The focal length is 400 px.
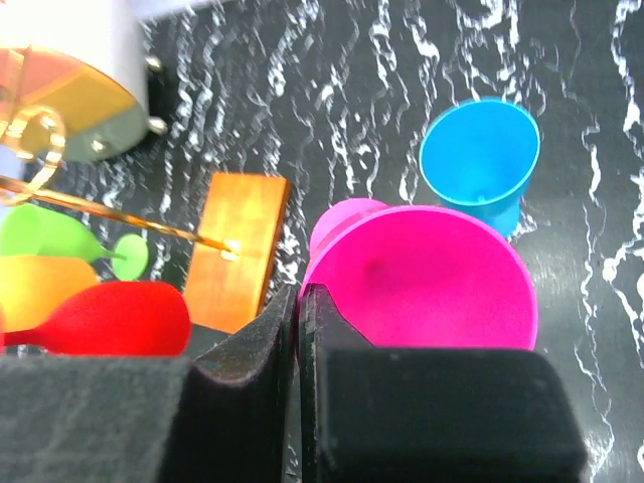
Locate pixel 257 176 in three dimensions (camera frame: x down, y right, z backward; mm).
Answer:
(-93, -89, -535)

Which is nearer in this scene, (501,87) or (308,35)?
(501,87)

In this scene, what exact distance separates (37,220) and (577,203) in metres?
0.642

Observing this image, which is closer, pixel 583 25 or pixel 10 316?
pixel 10 316

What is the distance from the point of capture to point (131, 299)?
317mm

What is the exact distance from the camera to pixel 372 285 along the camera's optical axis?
201 millimetres

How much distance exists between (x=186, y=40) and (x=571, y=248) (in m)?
0.661

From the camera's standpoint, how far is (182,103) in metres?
0.647

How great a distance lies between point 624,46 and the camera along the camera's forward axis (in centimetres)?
41.7

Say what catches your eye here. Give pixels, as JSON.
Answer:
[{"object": "glass", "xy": [423, 282]}]

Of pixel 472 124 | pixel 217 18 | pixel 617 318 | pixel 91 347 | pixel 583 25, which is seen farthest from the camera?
pixel 217 18

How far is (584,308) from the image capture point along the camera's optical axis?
384 mm

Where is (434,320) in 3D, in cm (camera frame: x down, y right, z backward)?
(3.6, 5.3, -18.9)

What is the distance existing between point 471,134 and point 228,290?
1.132ft

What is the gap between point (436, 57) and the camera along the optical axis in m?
0.495

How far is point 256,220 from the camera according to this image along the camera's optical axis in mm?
523

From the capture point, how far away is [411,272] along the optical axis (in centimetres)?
19.7

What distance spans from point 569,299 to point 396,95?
0.311 meters
